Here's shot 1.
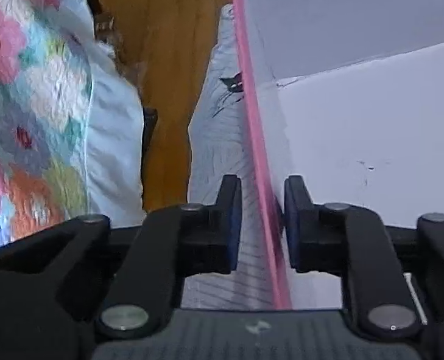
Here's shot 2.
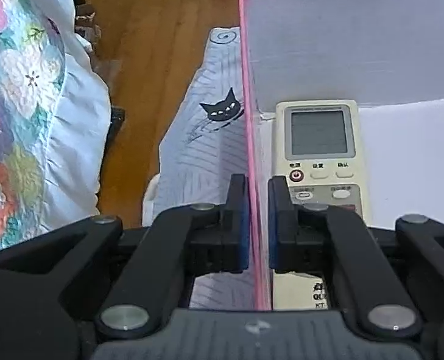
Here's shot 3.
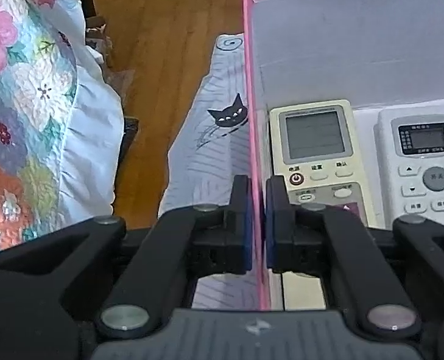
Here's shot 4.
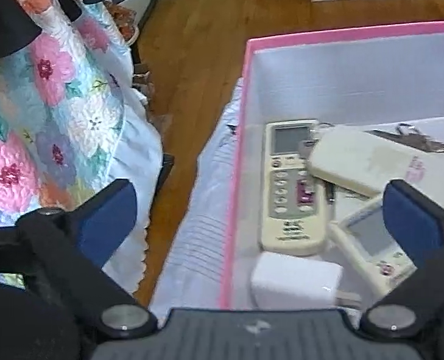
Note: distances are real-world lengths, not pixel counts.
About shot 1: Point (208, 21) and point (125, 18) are 364 mm apart.
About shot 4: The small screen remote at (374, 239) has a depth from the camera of 287 mm.
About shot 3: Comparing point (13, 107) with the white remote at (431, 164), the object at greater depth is point (13, 107).
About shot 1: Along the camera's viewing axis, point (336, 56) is 265 mm out.
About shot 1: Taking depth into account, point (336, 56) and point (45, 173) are 717 mm apart.
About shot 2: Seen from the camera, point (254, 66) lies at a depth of 247 mm.
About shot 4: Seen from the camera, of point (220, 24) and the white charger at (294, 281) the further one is point (220, 24).
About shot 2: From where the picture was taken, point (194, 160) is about 276 mm away.
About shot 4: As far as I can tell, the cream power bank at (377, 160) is 339 mm from the camera.
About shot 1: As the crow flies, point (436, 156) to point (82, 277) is 206 mm.
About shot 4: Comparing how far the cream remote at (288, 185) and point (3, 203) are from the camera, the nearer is the cream remote at (288, 185).
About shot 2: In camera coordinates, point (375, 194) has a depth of 248 mm.
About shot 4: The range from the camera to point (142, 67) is 1648 mm.
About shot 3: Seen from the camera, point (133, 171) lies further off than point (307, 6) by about 978 mm.
